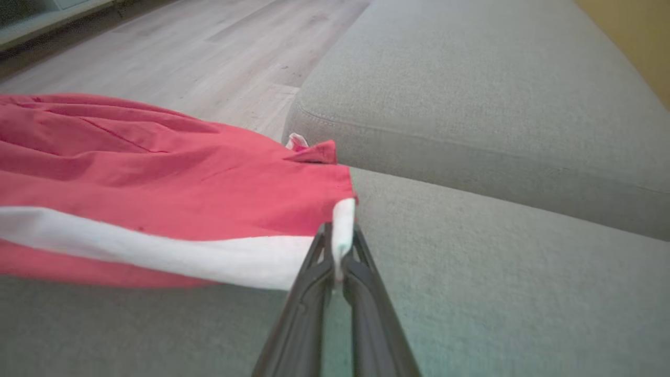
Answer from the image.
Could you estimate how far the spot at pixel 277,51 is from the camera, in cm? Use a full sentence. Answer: Along the camera's viewing axis, the spot at pixel 277,51 is 124.4 centimeters out.
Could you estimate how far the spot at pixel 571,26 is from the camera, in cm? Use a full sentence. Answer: Along the camera's viewing axis, the spot at pixel 571,26 is 47.6 centimeters out.
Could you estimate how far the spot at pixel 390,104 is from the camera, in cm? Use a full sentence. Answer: Along the camera's viewing axis, the spot at pixel 390,104 is 32.7 centimeters out.
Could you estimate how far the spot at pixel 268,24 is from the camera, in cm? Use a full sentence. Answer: Along the camera's viewing axis, the spot at pixel 268,24 is 147.9 centimeters out.
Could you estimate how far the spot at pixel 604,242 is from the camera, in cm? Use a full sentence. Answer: Along the camera's viewing axis, the spot at pixel 604,242 is 18.3 centimeters out.
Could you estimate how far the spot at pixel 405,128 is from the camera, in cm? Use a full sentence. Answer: Along the camera's viewing axis, the spot at pixel 405,128 is 31.6 centimeters out.
